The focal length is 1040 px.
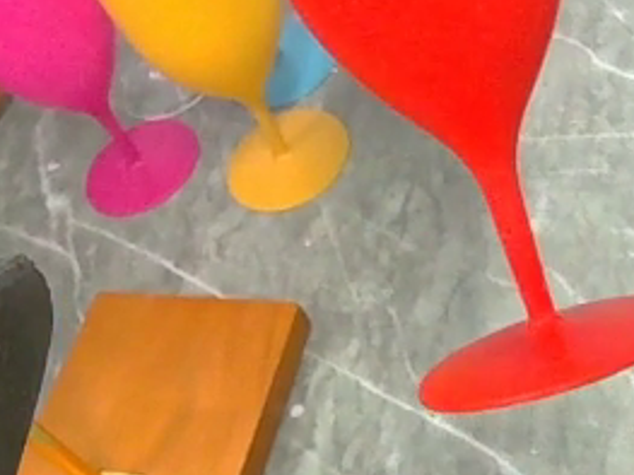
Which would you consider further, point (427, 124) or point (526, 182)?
point (526, 182)

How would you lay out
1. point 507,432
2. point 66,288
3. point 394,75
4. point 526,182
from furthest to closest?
point 66,288 → point 526,182 → point 507,432 → point 394,75

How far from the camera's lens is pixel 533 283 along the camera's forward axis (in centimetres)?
27.2

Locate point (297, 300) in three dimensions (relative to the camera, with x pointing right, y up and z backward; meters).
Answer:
(-0.009, -0.031, -0.532)

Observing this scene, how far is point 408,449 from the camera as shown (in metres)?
0.46

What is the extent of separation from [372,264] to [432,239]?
33mm

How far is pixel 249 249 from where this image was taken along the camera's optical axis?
0.57 m

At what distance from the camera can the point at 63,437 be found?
510 millimetres

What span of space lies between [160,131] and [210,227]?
9.4cm

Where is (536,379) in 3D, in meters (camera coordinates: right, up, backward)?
(0.051, -0.033, -0.240)

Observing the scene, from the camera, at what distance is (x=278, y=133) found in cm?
58.3

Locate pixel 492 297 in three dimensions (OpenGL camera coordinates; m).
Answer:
(0.084, -0.028, -0.491)

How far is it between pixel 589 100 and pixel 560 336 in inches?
12.28

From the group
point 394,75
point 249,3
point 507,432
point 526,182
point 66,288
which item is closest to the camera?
point 394,75

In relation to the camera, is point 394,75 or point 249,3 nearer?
point 394,75

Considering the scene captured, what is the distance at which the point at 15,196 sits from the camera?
0.66 m

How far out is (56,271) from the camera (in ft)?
2.00

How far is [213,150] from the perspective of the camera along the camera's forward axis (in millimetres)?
623

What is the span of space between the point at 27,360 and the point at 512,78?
145 millimetres

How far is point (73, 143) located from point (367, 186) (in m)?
0.22

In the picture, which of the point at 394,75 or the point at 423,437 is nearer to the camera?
the point at 394,75

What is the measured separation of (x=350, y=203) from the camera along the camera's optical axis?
1.833ft

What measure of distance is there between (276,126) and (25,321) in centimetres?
43.9
